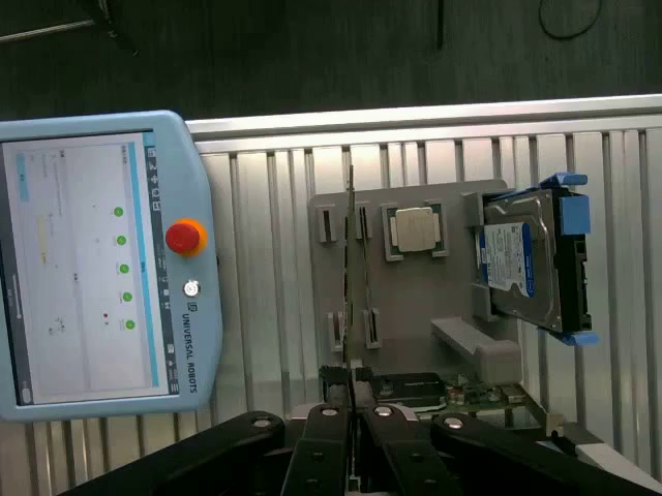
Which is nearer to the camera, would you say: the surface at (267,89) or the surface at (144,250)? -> Pretty sure it's the surface at (144,250).
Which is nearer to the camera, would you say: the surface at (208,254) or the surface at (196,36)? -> Pretty sure it's the surface at (208,254).
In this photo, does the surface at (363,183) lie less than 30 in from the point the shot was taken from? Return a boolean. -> True
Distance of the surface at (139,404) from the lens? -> The surface at (139,404) sits about 15.8 in away.
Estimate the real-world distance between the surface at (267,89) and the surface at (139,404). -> Around 42.9 in.
